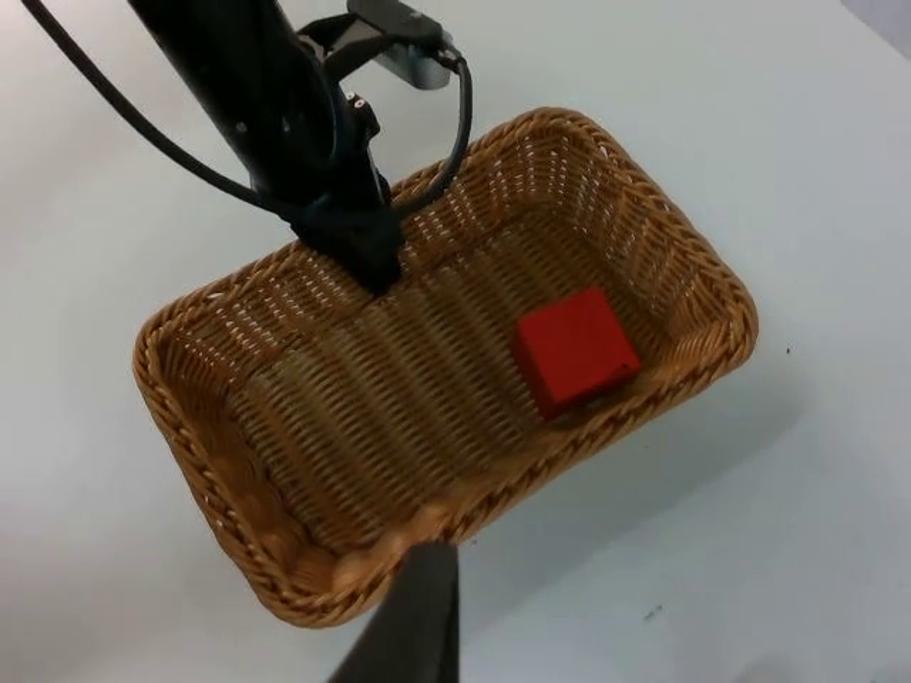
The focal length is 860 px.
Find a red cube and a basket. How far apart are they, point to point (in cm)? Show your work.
Red cube: at (574, 352), depth ≈ 44.4 cm
Basket: at (346, 427), depth ≈ 48.8 cm
Difference in the image plane ≈ 12.9 cm
Depth difference = 48.8 − 44.4 = 4.4 cm
Straight-line distance = √(difference in the image plane² + depth difference²) = √(12.9² + 4.4²) = 13.6 cm
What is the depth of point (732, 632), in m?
0.449
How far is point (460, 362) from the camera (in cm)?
50.1
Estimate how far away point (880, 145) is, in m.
0.567
